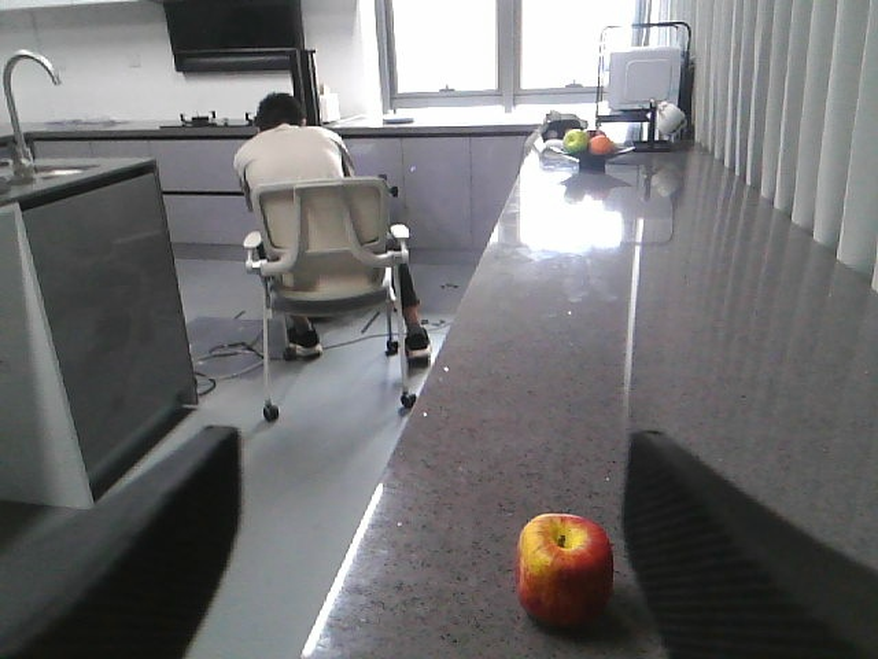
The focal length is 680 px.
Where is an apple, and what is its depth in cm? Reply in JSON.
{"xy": [563, 569], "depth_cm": 45.9}
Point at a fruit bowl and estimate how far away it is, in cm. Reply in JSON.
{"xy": [589, 144], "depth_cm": 225.5}
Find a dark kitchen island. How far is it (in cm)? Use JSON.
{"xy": [96, 316], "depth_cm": 204.0}
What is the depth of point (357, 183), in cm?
212.9
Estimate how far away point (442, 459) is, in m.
0.698
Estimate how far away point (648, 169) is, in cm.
226.0
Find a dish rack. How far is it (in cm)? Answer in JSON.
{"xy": [644, 76], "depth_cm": 298.9}
